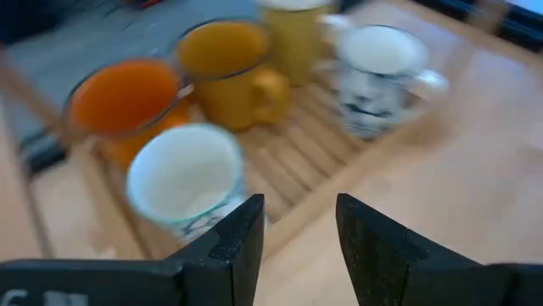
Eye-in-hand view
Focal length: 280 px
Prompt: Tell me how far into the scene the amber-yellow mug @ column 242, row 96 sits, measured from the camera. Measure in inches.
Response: Approx. 11.8in

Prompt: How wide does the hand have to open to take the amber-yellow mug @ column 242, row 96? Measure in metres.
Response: Approx. 0.085m

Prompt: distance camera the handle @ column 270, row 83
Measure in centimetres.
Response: Approx. 28.8cm

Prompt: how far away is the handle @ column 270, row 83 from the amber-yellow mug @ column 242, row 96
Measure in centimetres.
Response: Approx. 3.4cm

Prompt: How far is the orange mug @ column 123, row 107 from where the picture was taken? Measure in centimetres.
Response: Approx. 30.0cm

